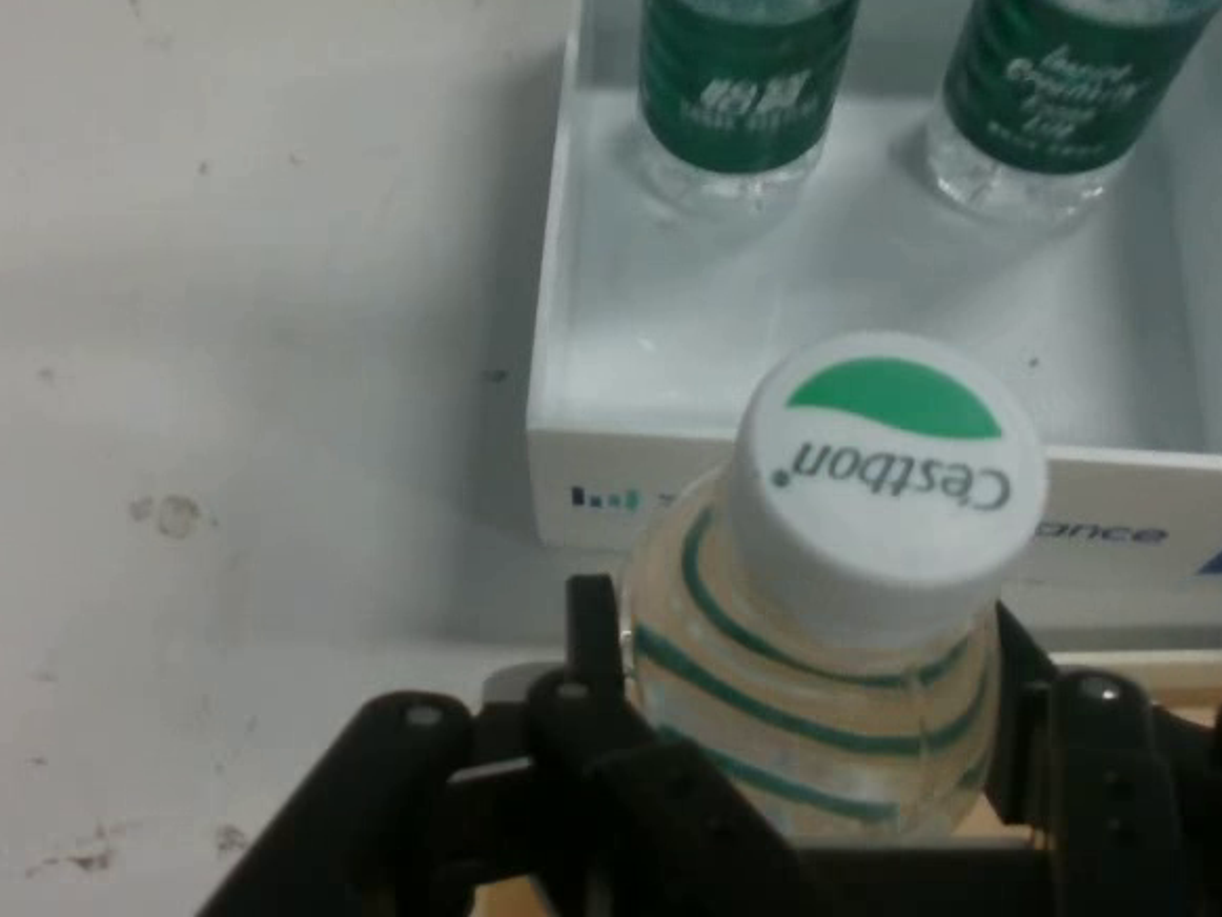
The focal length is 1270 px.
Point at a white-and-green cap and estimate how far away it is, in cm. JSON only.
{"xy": [888, 465], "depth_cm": 13.5}
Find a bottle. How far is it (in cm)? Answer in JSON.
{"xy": [1094, 7], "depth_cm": 32.2}
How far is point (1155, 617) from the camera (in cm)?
36.0
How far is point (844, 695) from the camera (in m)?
0.15
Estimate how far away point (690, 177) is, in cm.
38.7
